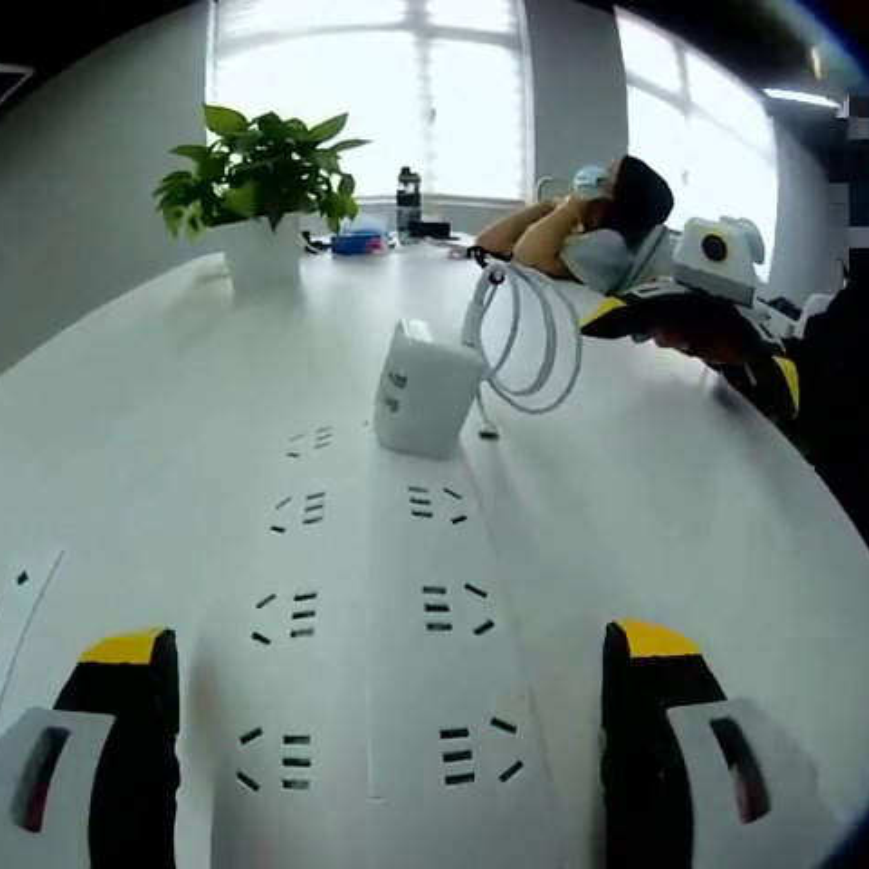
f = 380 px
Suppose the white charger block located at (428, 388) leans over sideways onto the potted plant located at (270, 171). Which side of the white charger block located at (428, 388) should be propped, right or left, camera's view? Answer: Left
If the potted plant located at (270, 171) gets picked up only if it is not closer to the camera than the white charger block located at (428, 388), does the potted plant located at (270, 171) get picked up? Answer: Yes
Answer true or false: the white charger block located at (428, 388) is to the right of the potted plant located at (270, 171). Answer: True
